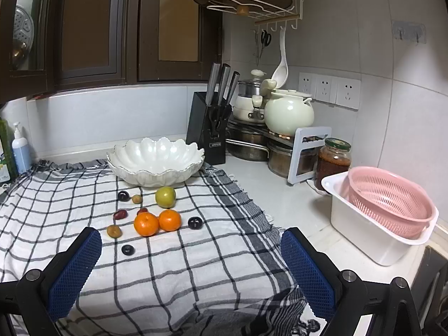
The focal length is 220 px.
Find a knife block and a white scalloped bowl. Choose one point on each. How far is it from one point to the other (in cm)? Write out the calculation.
Knife block: at (208, 129), depth ~ 67.7 cm
White scalloped bowl: at (156, 164), depth ~ 69.9 cm
Offset in the image plane ~ 20.1 cm
Depth offset = 69.9 - 67.7 = 2.2 cm
Distance = sqrt(offset in the image plane**2 + depth offset**2) = sqrt(20.1**2 + 2.2**2) = 20.2 cm
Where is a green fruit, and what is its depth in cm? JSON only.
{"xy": [166, 197], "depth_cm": 46.8}
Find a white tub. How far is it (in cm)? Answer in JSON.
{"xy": [362, 233], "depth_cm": 31.0}
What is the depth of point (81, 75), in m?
0.740
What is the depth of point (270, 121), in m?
0.607
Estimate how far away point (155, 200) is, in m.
0.480
